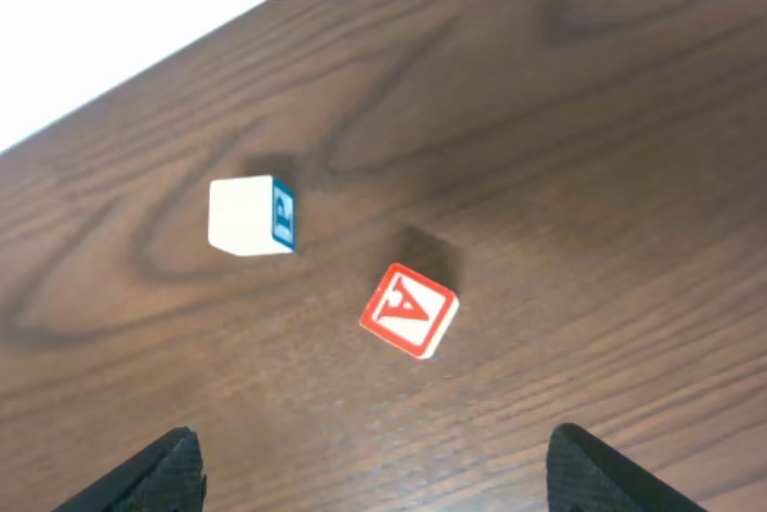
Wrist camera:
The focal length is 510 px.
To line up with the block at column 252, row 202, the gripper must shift left.
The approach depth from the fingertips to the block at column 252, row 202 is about 14.9 cm.
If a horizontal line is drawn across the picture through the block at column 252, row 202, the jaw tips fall below it.
